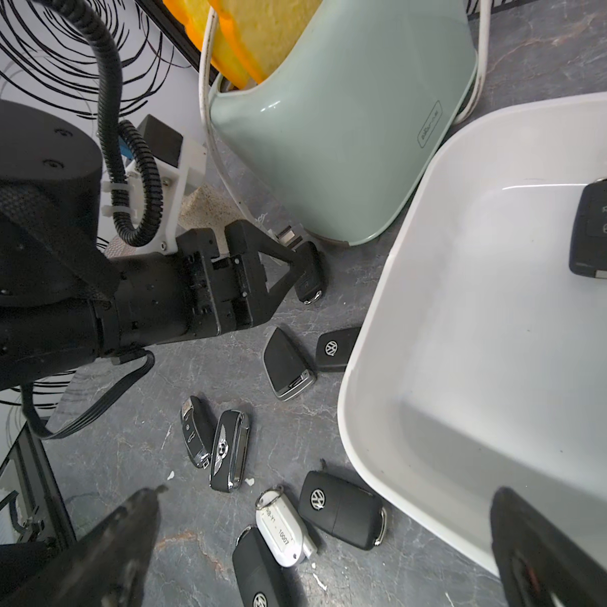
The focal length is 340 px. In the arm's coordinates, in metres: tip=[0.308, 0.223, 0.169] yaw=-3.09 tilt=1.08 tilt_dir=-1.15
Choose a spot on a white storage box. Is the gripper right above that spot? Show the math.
White storage box: at (375, 421)
Spot straight below the gripper: (465, 500)
Gap right in the picture ≈ -0.050 m
Gap up in the picture ≈ 0.046 m
Picture right, in the arm's axes = (cos(yaw), sin(yaw)) = (cos(-3.09), sin(-3.09)) = (-0.999, -0.052)
Picture up, in the arm's axes = (-sin(yaw), cos(yaw)) = (0.052, -0.999)
Move = gap right × picture right + gap up × picture up = -0.050 × (-0.999, -0.052) + 0.046 × (0.052, -0.999) = (0.052, -0.043) m
New position = tip + move = (0.308, 0.223) + (0.052, -0.043) = (0.360, 0.180) m
Distance to move = √(0.052² + (-0.043)²) = 0.067 m
Lined up (within 0.02 m)? 0.067 ≥ 0.02, so no
